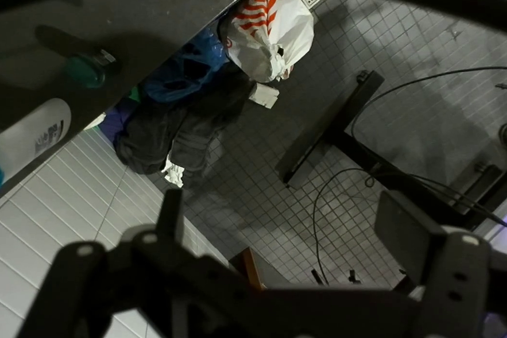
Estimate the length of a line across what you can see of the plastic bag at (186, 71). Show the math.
True size ~ 34.0 cm
Endpoints: (154, 99), (220, 43)
Size in the image = sqrt((220 - 154)**2 + (99 - 43)**2) = 87 px
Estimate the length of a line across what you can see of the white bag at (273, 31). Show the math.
True size ~ 35.1 cm
Endpoints: (236, 64), (305, 5)
Size in the image = sqrt((305 - 236)**2 + (64 - 5)**2) = 91 px
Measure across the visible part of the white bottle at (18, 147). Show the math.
True size ~ 4.5 cm
Endpoints: (5, 130), (30, 161)
Size in the image = sqrt((30 - 5)**2 + (161 - 130)**2) = 40 px
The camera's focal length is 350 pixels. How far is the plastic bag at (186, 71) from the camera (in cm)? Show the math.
Depth = focal length * true size / size in the image = 350 * 34.0 / 87 = 136.8 cm
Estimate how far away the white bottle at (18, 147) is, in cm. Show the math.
Depth = focal length * true size / size in the image = 350 * 4.5 / 40 = 39.4 cm
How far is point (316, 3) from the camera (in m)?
1.46
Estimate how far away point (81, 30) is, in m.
0.50
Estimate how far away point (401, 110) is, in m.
1.67
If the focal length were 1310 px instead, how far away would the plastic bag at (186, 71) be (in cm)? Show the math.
Depth = focal length * true size / size in the image = 1310 * 34.0 / 87 = 512.0 cm
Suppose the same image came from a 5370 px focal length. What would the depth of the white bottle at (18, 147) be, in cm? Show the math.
Depth = focal length * true size / size in the image = 5370 * 4.5 / 40 = 604.1 cm
